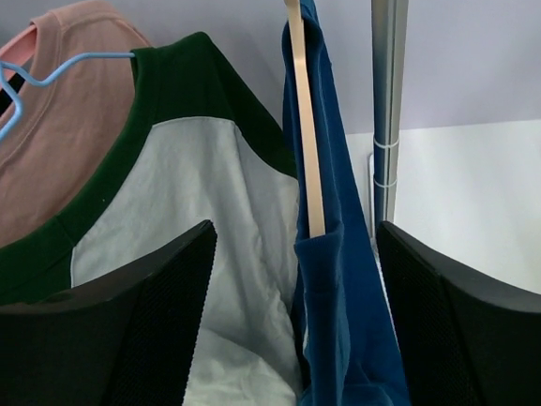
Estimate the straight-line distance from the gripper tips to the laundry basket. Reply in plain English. The camera can't see the laundry basket from here.
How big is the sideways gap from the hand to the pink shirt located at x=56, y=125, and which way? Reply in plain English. Best guess: 20.4 cm to the left.
